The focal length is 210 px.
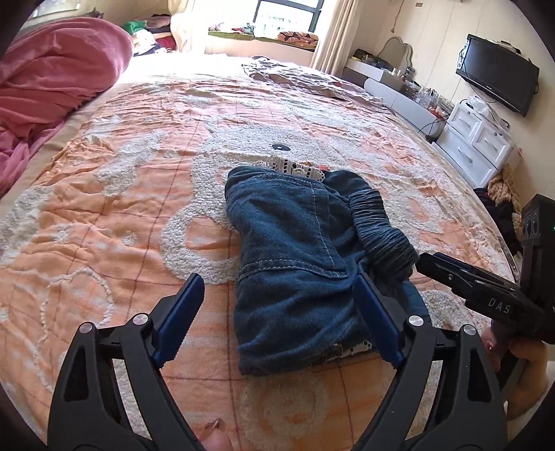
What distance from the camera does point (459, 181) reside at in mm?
498

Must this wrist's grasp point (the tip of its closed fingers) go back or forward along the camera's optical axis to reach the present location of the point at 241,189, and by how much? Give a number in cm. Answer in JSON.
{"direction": "forward", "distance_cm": 4.4}

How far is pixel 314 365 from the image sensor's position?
0.422 ft

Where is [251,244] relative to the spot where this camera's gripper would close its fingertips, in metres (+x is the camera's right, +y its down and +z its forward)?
(-0.016, -0.020, 0.004)

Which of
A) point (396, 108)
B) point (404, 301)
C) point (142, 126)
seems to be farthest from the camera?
point (396, 108)

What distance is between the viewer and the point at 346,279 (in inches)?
5.11

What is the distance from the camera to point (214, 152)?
0.937 ft

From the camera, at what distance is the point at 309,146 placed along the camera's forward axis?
363mm

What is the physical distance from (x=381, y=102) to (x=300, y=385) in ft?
4.019

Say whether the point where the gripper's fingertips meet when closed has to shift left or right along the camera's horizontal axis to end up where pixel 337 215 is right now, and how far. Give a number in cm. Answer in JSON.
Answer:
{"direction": "right", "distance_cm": 5.3}

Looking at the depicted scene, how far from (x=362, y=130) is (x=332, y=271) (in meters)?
0.525

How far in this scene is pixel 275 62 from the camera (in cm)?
117.8

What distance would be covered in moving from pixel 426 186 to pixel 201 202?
443 mm

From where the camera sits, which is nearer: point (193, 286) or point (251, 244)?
point (193, 286)

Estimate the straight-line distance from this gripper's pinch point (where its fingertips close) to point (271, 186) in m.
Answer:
0.080

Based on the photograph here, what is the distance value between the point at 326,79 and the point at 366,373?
1.279 m

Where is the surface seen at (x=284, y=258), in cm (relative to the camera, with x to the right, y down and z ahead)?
(0.4, 2.3, 12.9)

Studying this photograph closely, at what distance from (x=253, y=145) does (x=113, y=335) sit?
1.052 ft

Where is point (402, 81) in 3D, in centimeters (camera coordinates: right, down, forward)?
(134.3, -149.3, 162.8)

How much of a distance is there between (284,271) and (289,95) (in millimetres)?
642

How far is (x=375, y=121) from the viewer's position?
2.090ft

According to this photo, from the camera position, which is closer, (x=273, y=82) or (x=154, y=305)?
(x=154, y=305)

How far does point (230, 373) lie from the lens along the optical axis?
116 mm

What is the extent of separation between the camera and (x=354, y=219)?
0.179 meters

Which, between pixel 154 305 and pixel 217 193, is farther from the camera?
pixel 217 193

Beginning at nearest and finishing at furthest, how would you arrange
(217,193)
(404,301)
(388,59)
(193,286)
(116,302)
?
(193,286) → (116,302) → (404,301) → (217,193) → (388,59)

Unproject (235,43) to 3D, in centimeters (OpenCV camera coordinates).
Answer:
(-51.8, -217.7, 190.7)
